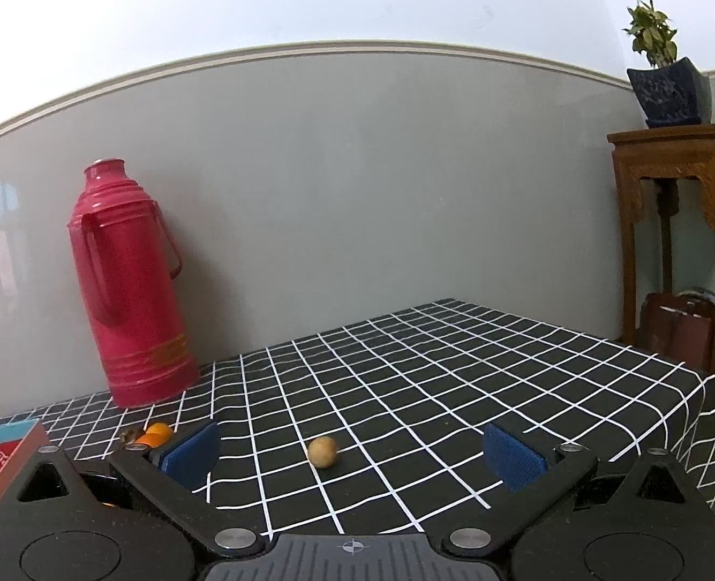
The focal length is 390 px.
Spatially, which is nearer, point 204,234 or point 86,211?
point 86,211

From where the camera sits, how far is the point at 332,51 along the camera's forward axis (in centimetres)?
68.7

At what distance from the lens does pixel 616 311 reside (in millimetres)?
999

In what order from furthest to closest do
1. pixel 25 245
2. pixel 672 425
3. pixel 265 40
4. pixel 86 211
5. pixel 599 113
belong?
pixel 599 113 > pixel 265 40 > pixel 25 245 > pixel 86 211 > pixel 672 425

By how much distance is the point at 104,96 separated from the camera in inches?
22.10

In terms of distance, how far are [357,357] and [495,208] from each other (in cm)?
48.6

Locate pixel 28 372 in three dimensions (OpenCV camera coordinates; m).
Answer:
(-0.615, 0.136, 0.548)

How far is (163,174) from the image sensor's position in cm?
61.5

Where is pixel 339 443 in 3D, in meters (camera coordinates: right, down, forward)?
(-0.016, 0.138, 0.344)

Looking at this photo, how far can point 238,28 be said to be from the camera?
0.64 metres

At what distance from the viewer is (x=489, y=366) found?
446 mm

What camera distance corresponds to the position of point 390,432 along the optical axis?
13.68 inches

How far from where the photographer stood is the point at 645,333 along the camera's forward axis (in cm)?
82.9

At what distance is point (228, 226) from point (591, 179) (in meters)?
0.91

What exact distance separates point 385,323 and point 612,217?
77.8 cm

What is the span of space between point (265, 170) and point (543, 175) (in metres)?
0.64

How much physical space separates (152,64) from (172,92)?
0.279ft

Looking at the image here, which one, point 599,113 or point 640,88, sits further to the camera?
point 599,113

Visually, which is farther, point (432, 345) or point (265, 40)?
point (265, 40)

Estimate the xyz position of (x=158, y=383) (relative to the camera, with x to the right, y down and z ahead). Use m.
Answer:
(-0.283, 0.127, 0.506)

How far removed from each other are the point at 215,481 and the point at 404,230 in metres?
0.58

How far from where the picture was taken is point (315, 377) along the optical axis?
51.3 cm

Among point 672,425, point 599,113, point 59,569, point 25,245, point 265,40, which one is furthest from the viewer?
point 599,113
